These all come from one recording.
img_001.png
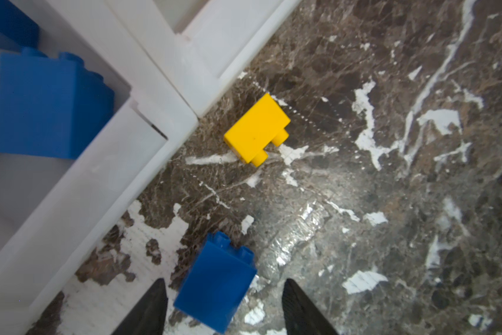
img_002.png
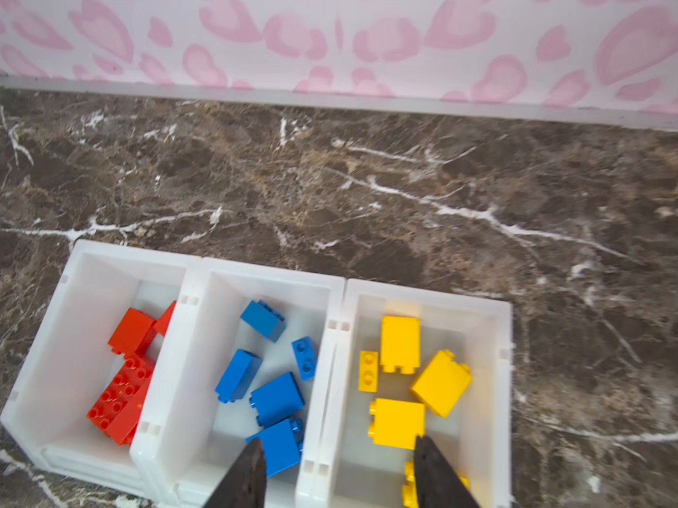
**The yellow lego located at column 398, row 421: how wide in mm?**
Around 41 mm.

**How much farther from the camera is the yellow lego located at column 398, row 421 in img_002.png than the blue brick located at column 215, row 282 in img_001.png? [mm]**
146 mm.

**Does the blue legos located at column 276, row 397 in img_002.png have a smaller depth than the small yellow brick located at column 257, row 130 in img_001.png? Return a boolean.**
False

